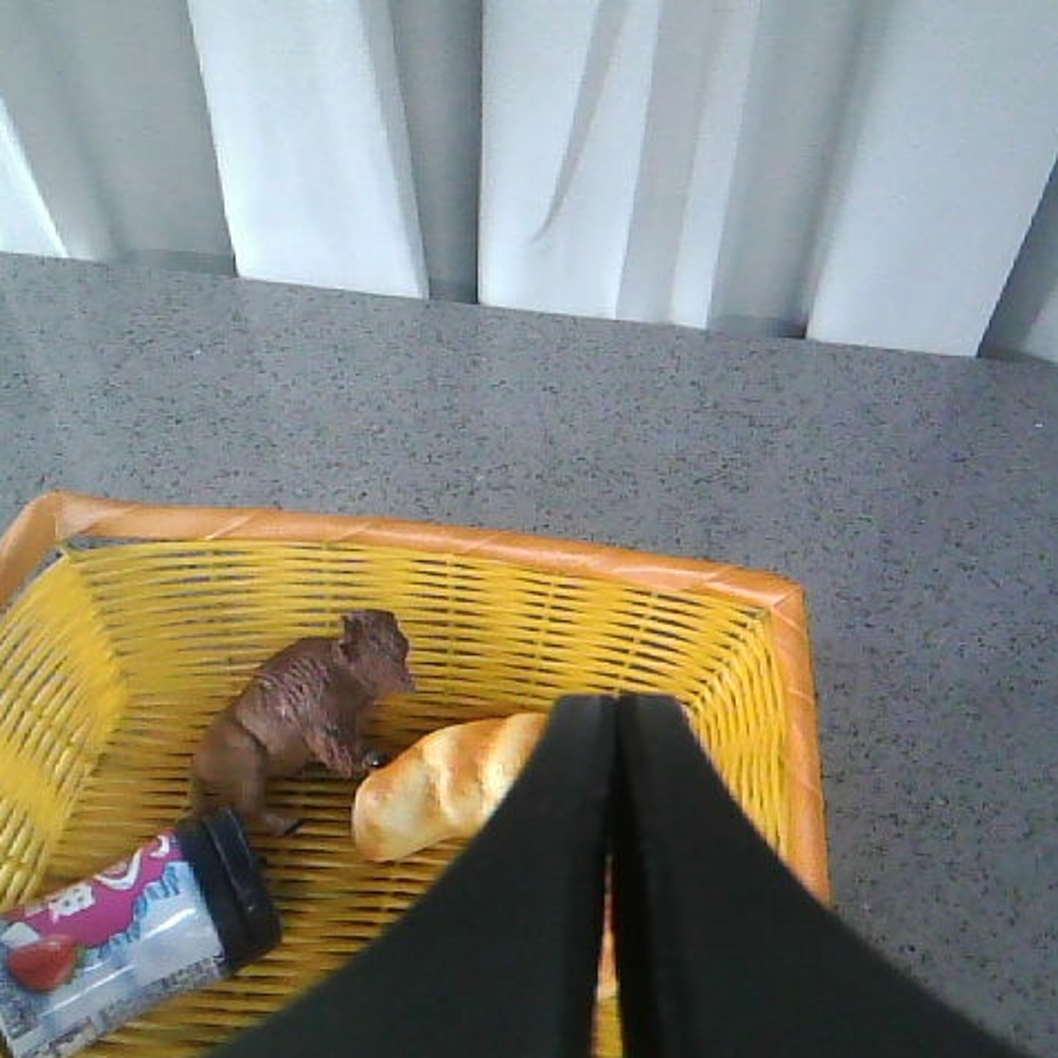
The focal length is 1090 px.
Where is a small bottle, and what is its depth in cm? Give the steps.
Pixel: (76, 961)
Edge pixels: (92, 879), (153, 1003)
Span in pixels = sqrt((153 - 92)^2 + (1003 - 879)^2) = 138 px
Actual span: about 4.0 cm
Distance = focal length * actual span / span in pixels = 1090 * 4.0 / 138 = 31.6 cm
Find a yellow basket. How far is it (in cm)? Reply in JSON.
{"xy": [61, 710], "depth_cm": 38.8}
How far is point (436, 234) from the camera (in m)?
0.583
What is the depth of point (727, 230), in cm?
56.6
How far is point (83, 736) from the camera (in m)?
0.395
